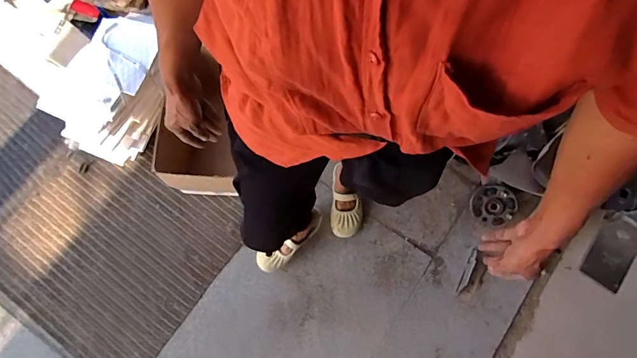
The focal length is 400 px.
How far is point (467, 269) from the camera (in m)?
1.244
